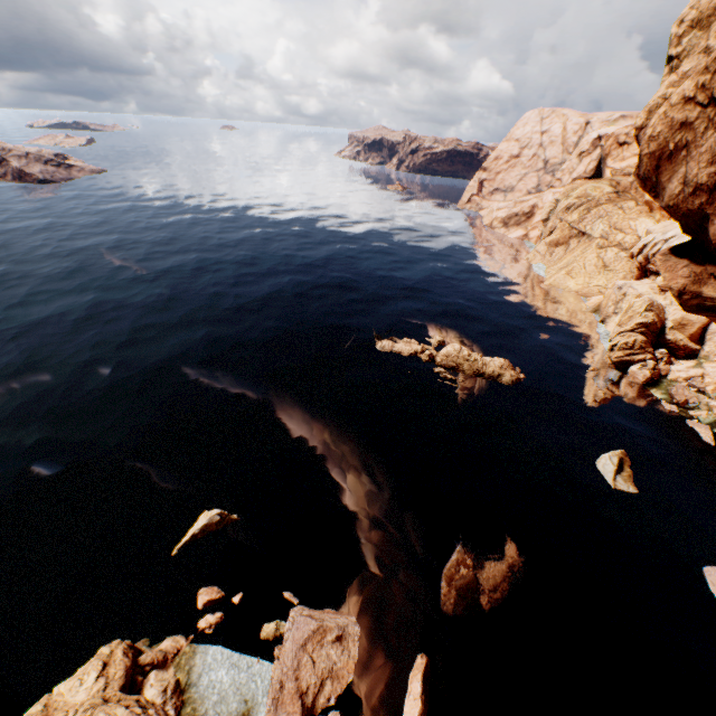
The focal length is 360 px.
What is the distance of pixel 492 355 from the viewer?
45.7 m

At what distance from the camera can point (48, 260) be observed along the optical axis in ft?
200

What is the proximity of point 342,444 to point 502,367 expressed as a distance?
71.0 ft

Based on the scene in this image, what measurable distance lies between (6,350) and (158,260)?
2945 centimetres

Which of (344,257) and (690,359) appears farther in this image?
(344,257)

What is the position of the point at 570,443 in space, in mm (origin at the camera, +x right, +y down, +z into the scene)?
(20116, 8121, 33969)

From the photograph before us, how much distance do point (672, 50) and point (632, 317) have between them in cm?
3272

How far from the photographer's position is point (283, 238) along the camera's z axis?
78.1 meters

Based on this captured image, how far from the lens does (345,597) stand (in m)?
22.2

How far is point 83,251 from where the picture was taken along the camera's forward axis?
213 feet

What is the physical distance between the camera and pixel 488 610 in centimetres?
2212

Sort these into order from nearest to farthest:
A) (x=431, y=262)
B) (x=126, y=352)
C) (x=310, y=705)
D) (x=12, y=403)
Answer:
1. (x=310, y=705)
2. (x=12, y=403)
3. (x=126, y=352)
4. (x=431, y=262)

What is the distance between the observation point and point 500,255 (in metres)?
78.2

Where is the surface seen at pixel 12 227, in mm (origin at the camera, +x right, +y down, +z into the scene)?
(-70075, -26463, 72688)

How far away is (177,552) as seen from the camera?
2372 cm

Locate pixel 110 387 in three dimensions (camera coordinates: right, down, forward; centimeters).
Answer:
(-2503, 299, 3616)

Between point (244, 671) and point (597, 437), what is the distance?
34506 mm

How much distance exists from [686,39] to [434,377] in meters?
30.4

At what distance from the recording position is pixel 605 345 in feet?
162

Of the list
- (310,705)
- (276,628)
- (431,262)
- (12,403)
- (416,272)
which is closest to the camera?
(310,705)

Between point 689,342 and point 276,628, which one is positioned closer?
point 276,628

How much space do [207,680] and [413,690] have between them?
34.8 feet

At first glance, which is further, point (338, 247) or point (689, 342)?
point (338, 247)
